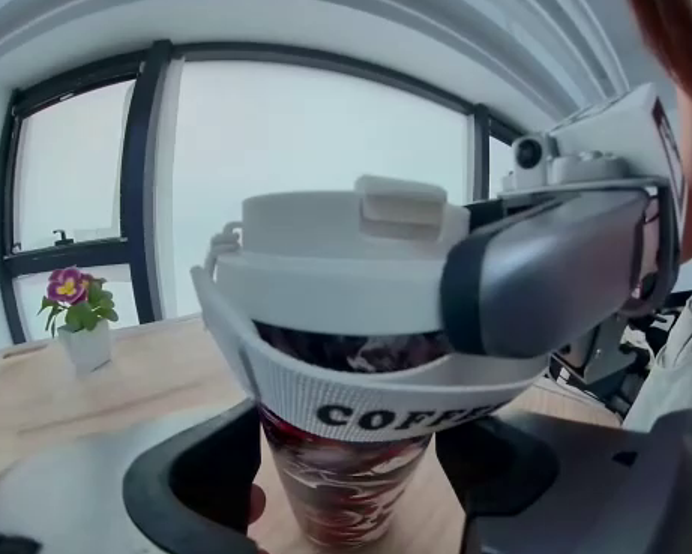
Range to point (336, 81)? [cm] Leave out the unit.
88.6
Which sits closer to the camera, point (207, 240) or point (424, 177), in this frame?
point (207, 240)
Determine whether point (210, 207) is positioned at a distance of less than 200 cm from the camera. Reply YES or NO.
YES
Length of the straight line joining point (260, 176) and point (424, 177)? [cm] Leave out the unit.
80.5
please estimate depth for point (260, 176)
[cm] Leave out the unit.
87.1
